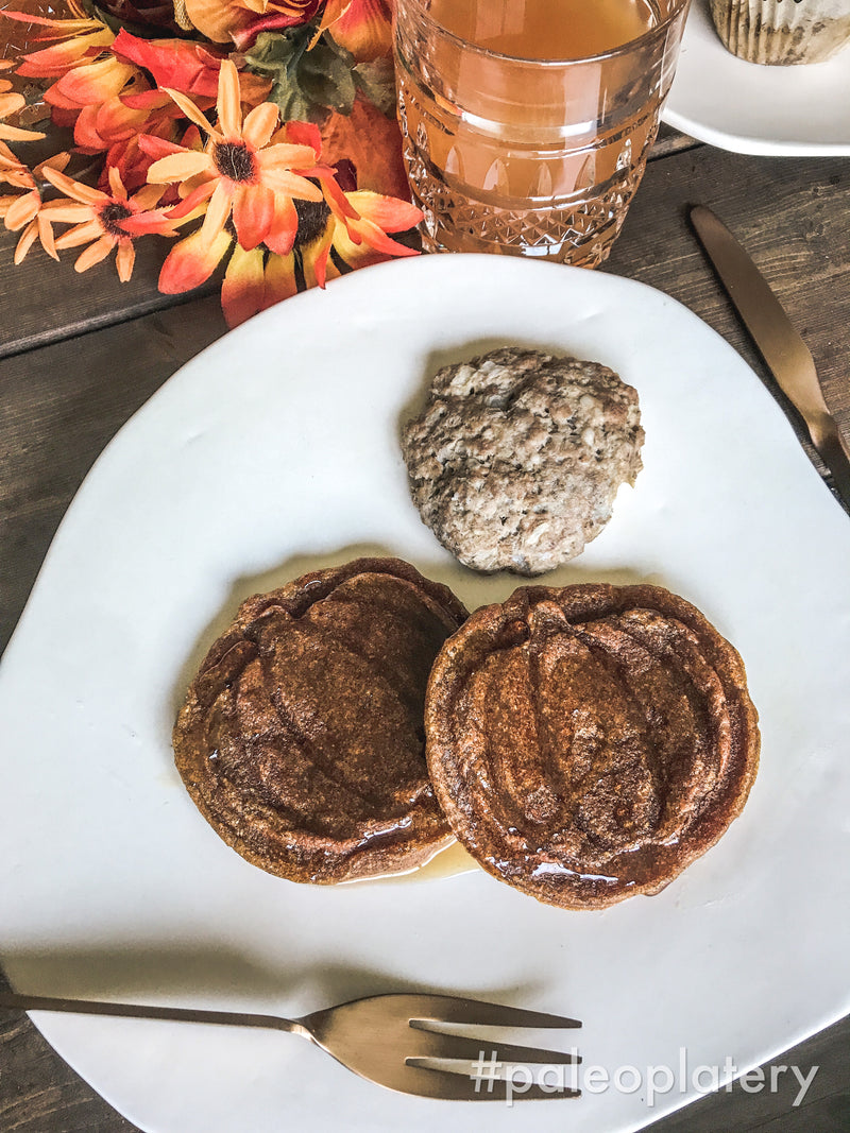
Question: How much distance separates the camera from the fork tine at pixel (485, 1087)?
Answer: 44.0 cm

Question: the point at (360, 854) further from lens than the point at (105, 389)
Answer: no

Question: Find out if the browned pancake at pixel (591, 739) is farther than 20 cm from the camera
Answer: yes

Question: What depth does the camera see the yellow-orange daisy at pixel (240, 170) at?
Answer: 45.2 cm

